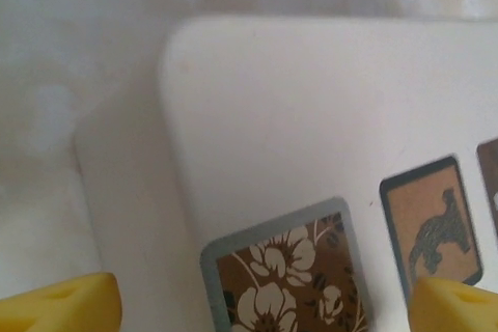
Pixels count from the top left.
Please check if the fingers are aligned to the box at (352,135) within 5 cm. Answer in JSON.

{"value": true}

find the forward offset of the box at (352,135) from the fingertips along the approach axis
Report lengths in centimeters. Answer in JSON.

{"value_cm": 2.2}

